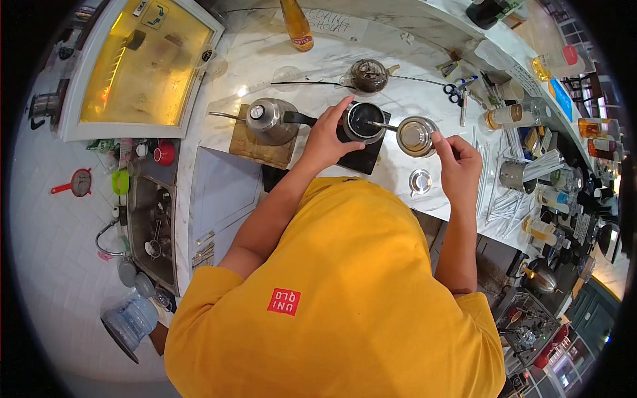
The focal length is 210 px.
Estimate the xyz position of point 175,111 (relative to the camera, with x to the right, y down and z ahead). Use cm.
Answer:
(-46.6, -30.0, 46.9)

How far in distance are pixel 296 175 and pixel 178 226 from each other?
0.608 meters

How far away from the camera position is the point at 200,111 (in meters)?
0.555

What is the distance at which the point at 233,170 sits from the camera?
3.157 feet

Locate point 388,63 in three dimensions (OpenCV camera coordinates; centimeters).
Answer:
(19.3, -42.0, 46.8)

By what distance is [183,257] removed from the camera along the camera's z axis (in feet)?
2.281

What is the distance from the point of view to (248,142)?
1.850ft

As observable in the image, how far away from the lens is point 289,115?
41.7cm

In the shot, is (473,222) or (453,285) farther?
(453,285)

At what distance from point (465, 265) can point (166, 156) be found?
0.913m

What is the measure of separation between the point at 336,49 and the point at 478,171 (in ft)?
1.716

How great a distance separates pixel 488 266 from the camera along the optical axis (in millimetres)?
707

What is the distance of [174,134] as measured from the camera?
0.511 metres

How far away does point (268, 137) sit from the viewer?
19.93 inches

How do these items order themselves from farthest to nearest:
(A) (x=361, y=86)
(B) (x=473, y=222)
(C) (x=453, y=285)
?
(A) (x=361, y=86) → (C) (x=453, y=285) → (B) (x=473, y=222)

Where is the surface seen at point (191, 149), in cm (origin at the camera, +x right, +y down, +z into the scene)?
(-45.8, -20.0, 58.9)

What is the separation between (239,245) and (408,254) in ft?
1.006

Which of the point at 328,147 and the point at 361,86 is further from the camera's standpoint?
the point at 361,86

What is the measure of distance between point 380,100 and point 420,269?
464mm

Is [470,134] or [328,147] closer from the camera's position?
[328,147]

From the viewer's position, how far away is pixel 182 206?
643 millimetres

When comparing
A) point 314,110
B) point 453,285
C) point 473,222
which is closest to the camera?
point 473,222

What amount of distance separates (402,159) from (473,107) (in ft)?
1.076
